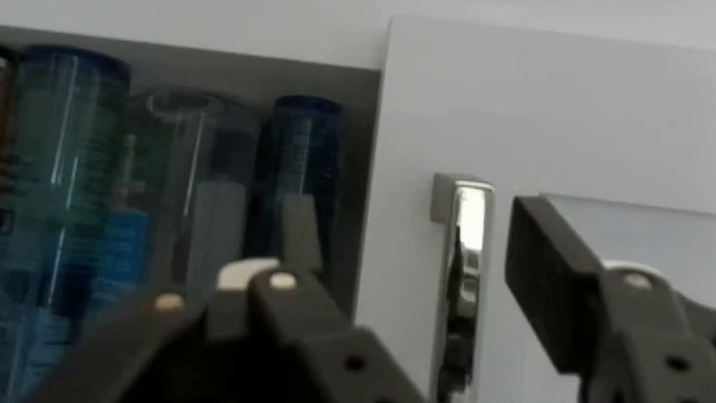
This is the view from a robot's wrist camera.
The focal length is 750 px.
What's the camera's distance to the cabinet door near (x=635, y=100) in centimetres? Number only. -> 26.8
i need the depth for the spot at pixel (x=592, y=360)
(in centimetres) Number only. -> 13.4
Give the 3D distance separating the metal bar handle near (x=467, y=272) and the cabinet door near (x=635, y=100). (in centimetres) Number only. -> 9.3
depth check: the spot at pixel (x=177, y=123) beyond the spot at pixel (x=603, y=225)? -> yes
